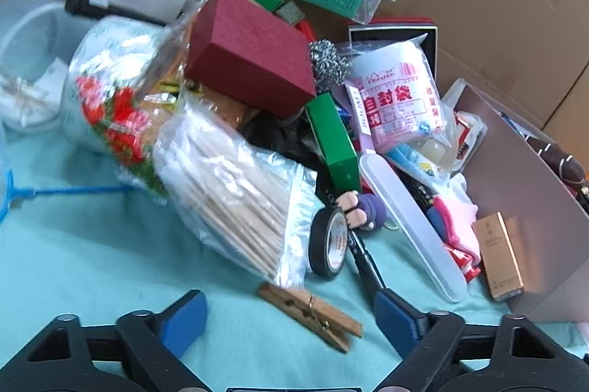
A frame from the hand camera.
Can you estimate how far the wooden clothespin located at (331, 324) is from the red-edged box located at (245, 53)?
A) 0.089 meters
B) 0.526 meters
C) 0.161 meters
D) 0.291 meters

C)

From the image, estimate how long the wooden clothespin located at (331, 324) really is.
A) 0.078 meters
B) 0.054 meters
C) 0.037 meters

B)

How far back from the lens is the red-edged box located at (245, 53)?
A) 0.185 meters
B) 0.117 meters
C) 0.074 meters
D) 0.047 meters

A)

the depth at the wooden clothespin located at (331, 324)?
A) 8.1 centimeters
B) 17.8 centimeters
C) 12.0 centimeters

B)

